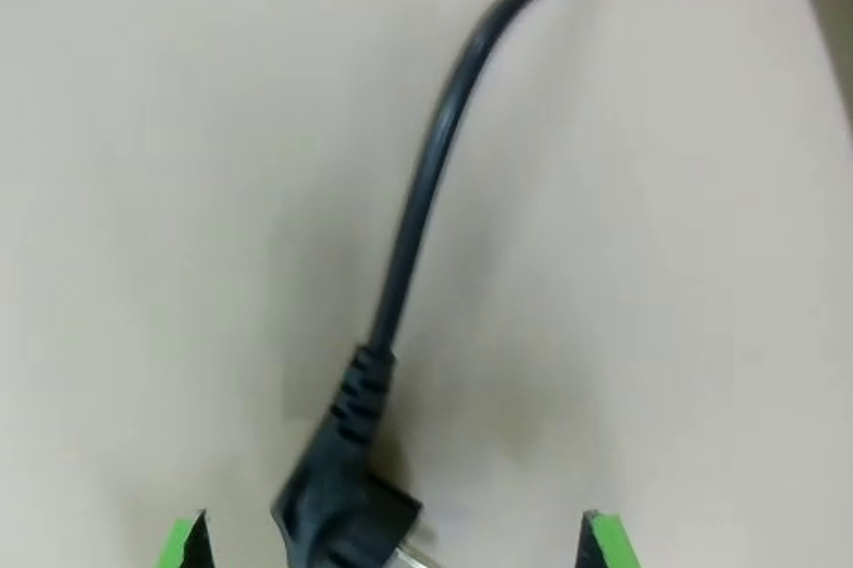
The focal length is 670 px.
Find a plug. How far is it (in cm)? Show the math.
Location: (346, 521)
Endpoints: (272, 515), (392, 486)
Size in the image = √((392 - 272)² + (515 - 486)²) = 123 px
True size ≈ 3.2 cm
Depth = focal length × true size / size in the image = 670 × 3.2 / 123 = 17.4 cm
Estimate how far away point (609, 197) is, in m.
0.179
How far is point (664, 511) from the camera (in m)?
0.198
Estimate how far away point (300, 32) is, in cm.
16.7
